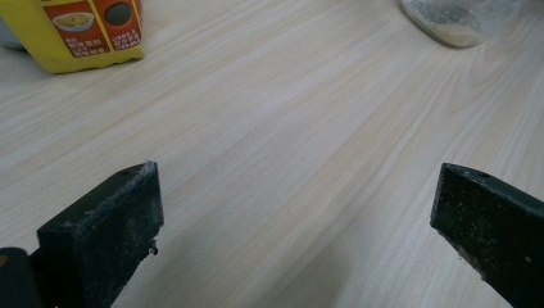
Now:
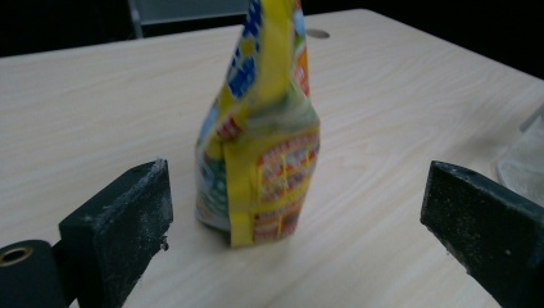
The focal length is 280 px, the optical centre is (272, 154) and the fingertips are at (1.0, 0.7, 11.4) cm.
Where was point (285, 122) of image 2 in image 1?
out of view
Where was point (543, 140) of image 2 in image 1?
out of view
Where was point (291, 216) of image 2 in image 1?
[116, 9]
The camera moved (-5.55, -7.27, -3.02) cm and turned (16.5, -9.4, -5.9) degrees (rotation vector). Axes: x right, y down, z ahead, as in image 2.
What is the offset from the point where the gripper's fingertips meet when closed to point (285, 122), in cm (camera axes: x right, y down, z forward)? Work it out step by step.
Same point in image 1: out of view, so can't triangulate
Depth by eye ≈ 12.1 cm
Right of the camera = (x − centre x) × depth / focal length = (285 − 272) × 12.1 / 280 = 0.6 cm
Down from the camera = (y − centre y) × depth / focal length = (122 − 154) × 12.1 / 280 = -1.4 cm
From the fingertips = (right, down, depth) − fingertips = (0.6, -1.4, 12.1) − (1.0, 0.7, 11.4) = (-0.4, -2.1, 0.7) cm
Would the fingertips close on that exact spot? maybe
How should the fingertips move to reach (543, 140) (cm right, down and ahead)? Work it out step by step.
Same point in image 1: out of view, so can't triangulate
Depth by eye ≈ 24.0 cm
Right of the camera ≈ 23.5 cm
Down from the camera ≈ -1.2 cm
From the fingertips = (right, down, depth) − fingertips = (23.5, -1.2, 24.0) − (1.0, 0.7, 11.4) = (22.5, -1.9, 12.6) cm
Would the fingertips close on that exact spot? no
